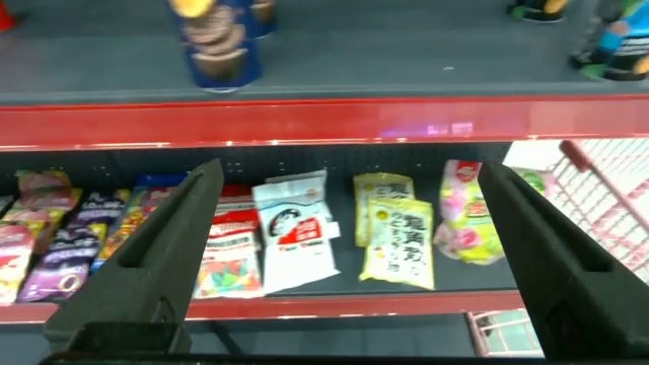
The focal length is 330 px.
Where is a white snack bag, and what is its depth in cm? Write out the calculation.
Location: (298, 263)
Edge pixels: (283, 183), (301, 284)
Size in the image = sqrt((301 - 283)^2 + (284 - 183)^2) = 103 px
Physical size: about 20.7 cm
Distance from the camera = focal length * physical size / size in the image = 330 * 20.7 / 103 = 66.3 cm
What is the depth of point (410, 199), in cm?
71.4
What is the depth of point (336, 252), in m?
0.653
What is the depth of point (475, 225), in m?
0.583
